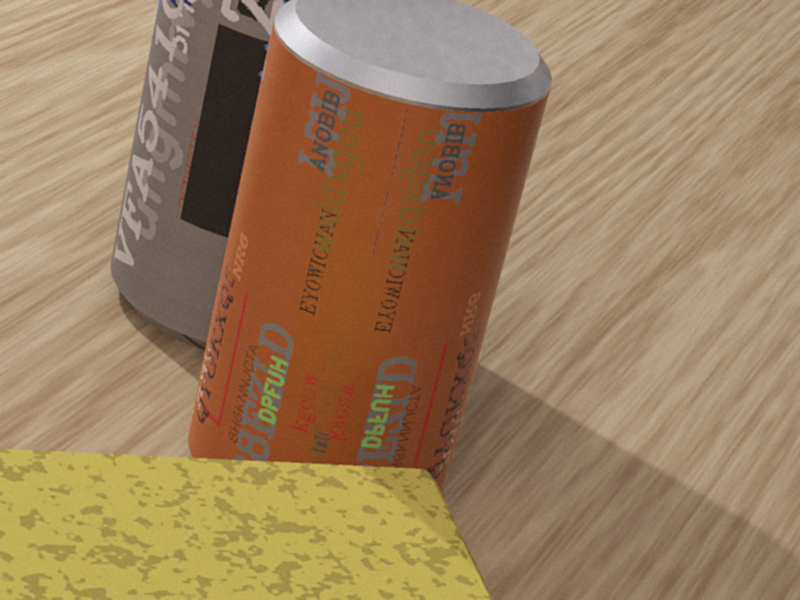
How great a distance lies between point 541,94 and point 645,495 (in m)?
0.14

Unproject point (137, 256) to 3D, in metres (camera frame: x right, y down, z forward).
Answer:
(-0.071, -0.012, 0.645)

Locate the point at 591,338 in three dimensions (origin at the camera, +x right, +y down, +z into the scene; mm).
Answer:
(57, 11, 707)

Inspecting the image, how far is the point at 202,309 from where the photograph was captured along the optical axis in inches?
25.06

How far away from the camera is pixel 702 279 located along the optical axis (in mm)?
763

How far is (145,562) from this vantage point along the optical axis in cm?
48.0

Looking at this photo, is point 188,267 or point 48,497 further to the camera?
point 188,267

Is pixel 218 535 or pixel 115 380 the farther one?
pixel 115 380

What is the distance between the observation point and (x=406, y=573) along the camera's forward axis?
497 millimetres

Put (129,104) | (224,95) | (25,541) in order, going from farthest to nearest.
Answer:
(129,104)
(224,95)
(25,541)

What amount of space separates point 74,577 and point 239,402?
0.10 metres

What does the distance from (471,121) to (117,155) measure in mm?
245

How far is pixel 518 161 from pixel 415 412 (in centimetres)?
6.6

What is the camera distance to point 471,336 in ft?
1.85

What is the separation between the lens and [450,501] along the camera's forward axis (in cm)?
60.6

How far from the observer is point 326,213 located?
537 millimetres

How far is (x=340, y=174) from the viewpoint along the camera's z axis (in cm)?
53.2
